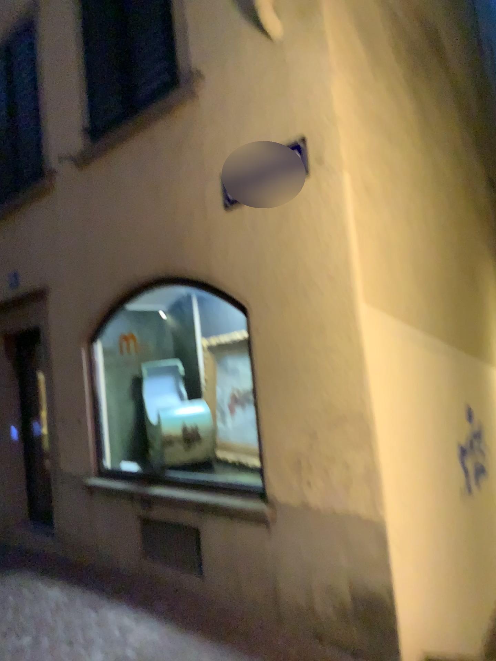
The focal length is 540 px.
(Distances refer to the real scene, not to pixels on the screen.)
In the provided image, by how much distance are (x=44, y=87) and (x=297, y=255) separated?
2981mm

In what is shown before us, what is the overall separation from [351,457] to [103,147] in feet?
9.70

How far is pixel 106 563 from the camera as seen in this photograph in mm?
4176

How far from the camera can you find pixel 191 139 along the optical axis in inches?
135

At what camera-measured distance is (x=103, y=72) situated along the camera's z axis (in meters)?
4.02

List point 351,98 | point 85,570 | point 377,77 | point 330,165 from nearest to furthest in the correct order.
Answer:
point 330,165, point 351,98, point 377,77, point 85,570

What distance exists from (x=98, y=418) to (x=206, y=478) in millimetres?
1421

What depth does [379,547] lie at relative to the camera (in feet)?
8.25

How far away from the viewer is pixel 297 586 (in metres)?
2.87

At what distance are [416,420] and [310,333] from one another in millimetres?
921

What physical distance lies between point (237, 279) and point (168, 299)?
92 centimetres

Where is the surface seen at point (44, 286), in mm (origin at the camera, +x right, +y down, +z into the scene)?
(-1701, -308, 4566)

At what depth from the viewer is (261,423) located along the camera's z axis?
3.05m

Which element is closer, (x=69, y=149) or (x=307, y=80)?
(x=307, y=80)

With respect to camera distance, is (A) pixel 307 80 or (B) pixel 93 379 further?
(B) pixel 93 379

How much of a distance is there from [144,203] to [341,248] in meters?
1.75

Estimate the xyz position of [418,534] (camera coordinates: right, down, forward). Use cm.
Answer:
(98, 120, 310)

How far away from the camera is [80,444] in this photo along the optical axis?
4.53 meters

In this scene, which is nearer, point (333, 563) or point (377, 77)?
point (333, 563)

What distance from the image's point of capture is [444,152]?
4379mm

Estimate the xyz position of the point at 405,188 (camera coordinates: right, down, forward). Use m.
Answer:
(1.07, -0.91, 3.66)

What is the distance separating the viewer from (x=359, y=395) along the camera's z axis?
102 inches

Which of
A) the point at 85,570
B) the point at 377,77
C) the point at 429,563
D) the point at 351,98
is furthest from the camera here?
the point at 85,570
